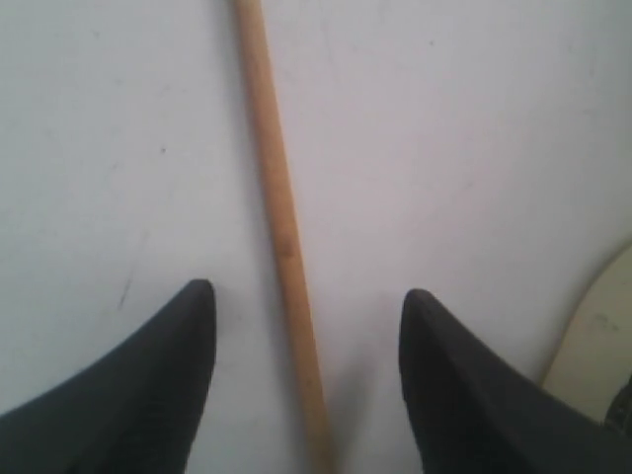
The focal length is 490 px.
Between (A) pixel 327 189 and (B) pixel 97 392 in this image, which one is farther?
(A) pixel 327 189

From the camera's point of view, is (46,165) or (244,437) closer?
(46,165)

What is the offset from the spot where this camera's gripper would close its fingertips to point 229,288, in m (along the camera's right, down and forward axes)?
(-0.021, -0.014, 0.001)

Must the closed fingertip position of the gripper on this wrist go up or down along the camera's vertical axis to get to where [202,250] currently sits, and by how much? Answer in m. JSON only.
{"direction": "up", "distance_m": 0.024}

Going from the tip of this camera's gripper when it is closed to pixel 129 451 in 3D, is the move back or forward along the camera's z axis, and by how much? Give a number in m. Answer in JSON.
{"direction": "back", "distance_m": 0.042}

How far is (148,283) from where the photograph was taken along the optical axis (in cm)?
11.5

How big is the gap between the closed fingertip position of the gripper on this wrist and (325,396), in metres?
0.024

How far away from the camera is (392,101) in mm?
122

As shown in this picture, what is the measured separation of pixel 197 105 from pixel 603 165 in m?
0.115

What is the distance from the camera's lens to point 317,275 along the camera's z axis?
4.98 inches

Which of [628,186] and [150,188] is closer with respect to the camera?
[150,188]

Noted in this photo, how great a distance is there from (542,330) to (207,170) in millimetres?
111

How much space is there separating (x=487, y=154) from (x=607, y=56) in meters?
0.044

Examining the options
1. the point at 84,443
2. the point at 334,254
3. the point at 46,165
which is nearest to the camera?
the point at 84,443

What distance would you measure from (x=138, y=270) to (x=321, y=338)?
0.050 metres

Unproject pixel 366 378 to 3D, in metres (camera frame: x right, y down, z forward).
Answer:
(0.015, 0.046, 0.137)

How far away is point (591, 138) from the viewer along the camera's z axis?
0.457 ft

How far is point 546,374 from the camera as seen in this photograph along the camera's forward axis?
153mm

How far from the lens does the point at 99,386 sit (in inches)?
3.14

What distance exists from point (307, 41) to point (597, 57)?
3.22 inches

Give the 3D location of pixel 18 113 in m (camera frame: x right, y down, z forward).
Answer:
(-0.061, -0.021, 0.101)

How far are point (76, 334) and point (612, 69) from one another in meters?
0.155

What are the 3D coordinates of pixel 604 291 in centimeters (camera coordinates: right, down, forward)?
(8.5, 2.2, 14.5)

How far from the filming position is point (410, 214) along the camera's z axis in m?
0.130

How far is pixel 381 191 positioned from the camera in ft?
0.414

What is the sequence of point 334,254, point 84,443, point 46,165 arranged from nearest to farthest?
point 84,443 < point 46,165 < point 334,254

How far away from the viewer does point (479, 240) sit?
137 millimetres
